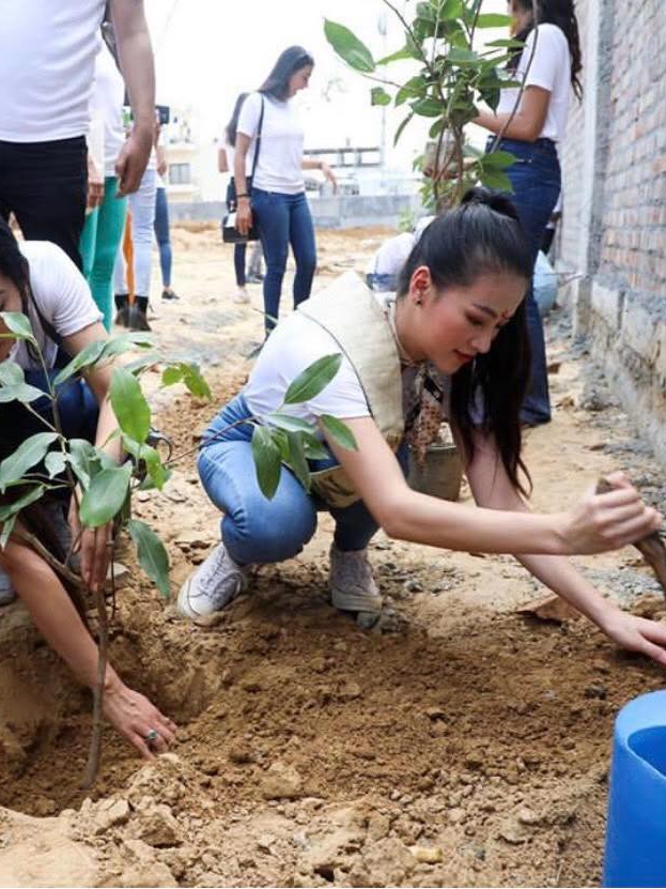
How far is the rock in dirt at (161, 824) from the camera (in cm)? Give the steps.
Opposite edges: (135, 825), (179, 825)
Physical span ≈ 5.9 cm
Span in pixels = 179 - 135 = 44 px
Focal length ≈ 930 px
Depth = focal length * physical span / span in pixels = 930 * 5.9 / 44 = 124.7 cm
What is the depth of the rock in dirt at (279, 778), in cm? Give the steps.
Opposite edges: (259, 782), (304, 782)
Physical span ≈ 6.6 cm
Span in pixels = 304 - 259 = 45 px
Depth = focal length * physical span / span in pixels = 930 * 6.6 / 45 = 136.4 cm
